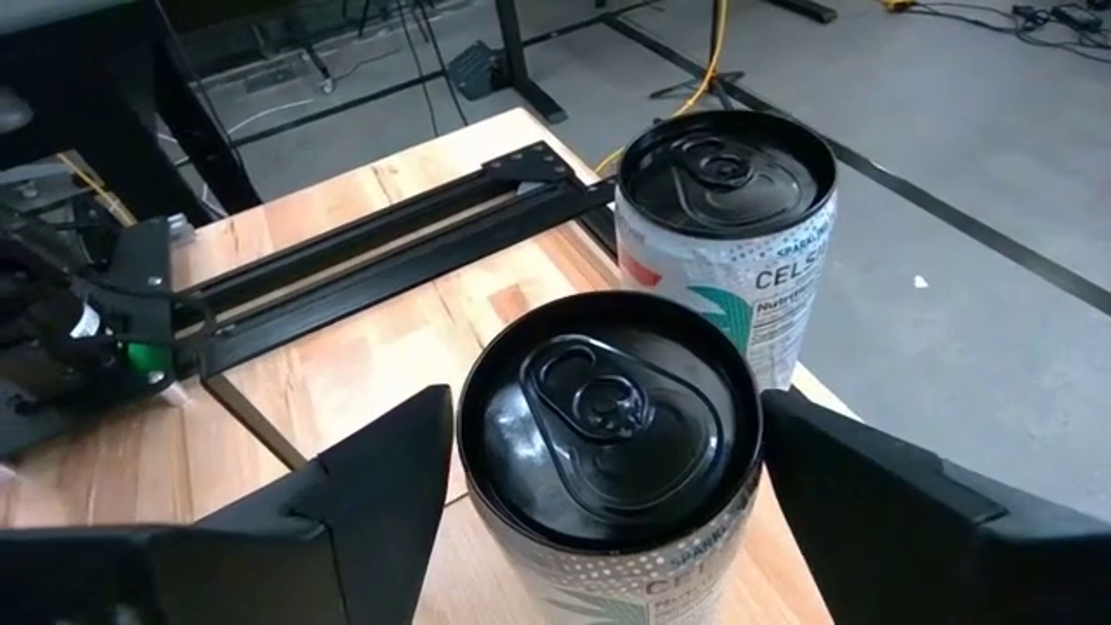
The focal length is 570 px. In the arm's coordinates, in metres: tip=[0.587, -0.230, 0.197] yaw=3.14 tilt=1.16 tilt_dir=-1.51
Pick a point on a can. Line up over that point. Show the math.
Can: pixel (606, 433)
Spot straight below the gripper: (622, 407)
Gap right in the picture ≈ -0.003 m
Gap up in the picture ≈ -0.010 m
Picture right, in the arm's axes = (cos(yaw), sin(yaw)) = (cos(3.14), sin(3.14)) = (-1.000, 0.002)
Picture up, in the arm's axes = (-sin(yaw), cos(yaw)) = (-0.002, -1.000)
Move = gap right × picture right + gap up × picture up = -0.003 × (-1.000, 0.002) + (-0.010) × (-0.002, -1.000) = (0.003, 0.010) m
Goal = tip + move = (0.587, -0.230) + (0.003, 0.010) = (0.590, -0.220) m
Distance to move = √(0.003² + 0.010²) = 0.010 m
Lined up to begin with (within 0.02 m)? 0.010 < 0.02, so yes
